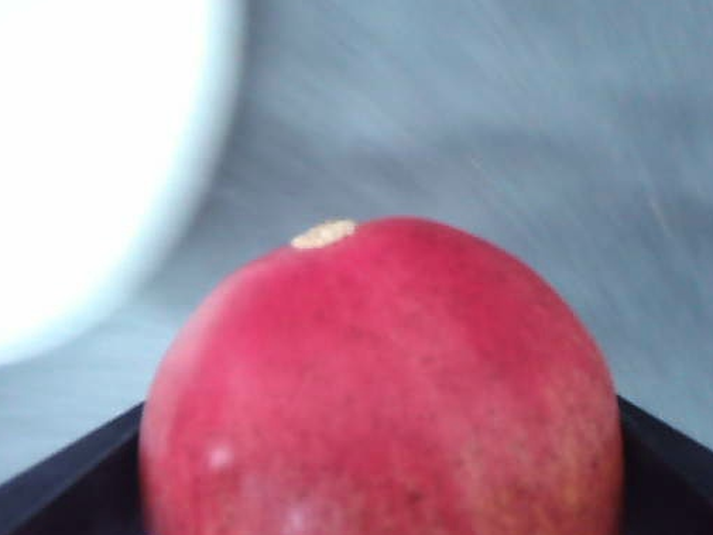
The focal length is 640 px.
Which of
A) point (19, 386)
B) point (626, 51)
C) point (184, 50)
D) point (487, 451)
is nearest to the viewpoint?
point (487, 451)

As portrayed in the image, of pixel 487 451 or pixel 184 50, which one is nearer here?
pixel 487 451

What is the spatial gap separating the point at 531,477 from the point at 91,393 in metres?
0.159

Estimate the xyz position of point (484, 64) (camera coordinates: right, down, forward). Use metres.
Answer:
(0.034, -0.054, 0.166)

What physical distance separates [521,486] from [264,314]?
41mm

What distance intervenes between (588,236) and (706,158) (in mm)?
34

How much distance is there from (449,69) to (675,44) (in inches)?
2.21

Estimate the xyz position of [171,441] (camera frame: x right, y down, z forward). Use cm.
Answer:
(-2.5, 2.4, 8.8)

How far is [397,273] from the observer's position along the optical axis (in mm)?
92

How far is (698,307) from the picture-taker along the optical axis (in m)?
0.161

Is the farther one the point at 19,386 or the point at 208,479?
the point at 19,386

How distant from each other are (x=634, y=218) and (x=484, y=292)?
9.0cm

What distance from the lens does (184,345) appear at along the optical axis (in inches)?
3.87

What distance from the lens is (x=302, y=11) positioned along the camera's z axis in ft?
0.572

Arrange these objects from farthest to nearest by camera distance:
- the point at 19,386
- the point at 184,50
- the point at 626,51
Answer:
the point at 19,386 > the point at 184,50 > the point at 626,51

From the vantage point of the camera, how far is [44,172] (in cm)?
19.2

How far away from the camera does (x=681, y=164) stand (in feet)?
0.520

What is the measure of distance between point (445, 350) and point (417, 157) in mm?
98

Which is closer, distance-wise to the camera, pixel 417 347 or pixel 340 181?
pixel 417 347

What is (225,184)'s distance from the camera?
0.184m

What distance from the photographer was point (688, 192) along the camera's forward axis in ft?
0.521

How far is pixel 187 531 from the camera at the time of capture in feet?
0.269

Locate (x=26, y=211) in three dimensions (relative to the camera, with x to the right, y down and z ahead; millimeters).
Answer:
(-98, -17, 194)
